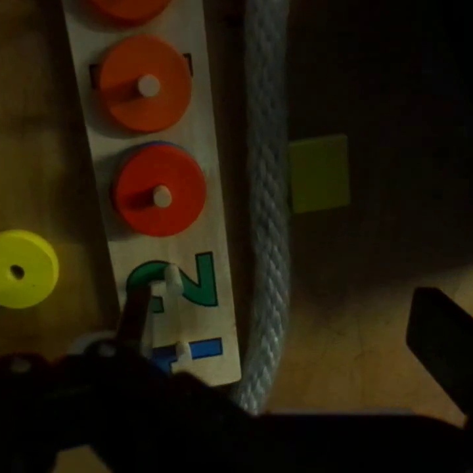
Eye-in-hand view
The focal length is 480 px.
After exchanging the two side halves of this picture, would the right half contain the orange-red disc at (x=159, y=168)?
yes
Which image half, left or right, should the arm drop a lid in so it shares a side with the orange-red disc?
left
